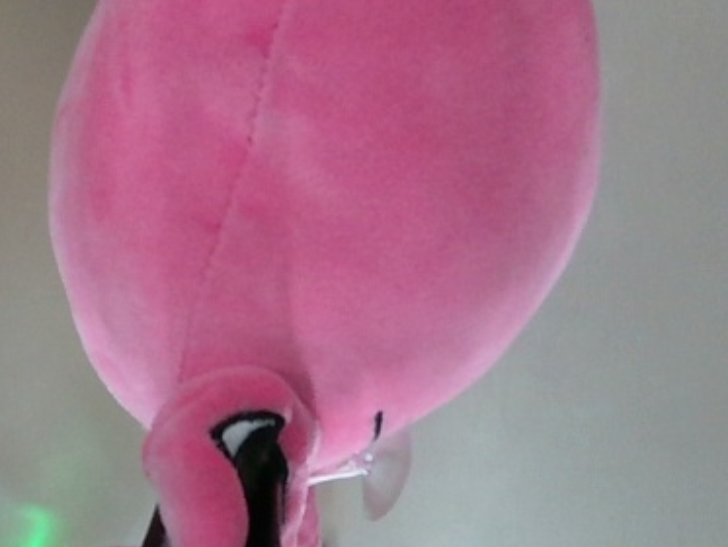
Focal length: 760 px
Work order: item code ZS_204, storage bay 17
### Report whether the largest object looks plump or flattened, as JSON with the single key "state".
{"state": "plump"}

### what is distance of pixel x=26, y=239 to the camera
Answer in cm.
Roughly 39.9 centimetres.

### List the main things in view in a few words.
plush toy, clear suction cup, glow of light

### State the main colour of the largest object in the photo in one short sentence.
The largest object is mainly pink.

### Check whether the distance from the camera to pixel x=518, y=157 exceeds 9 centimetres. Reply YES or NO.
YES.

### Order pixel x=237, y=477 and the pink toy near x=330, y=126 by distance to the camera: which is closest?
Pixel x=237, y=477.

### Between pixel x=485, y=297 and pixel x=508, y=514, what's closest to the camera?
Pixel x=485, y=297.

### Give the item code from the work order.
ZS_204

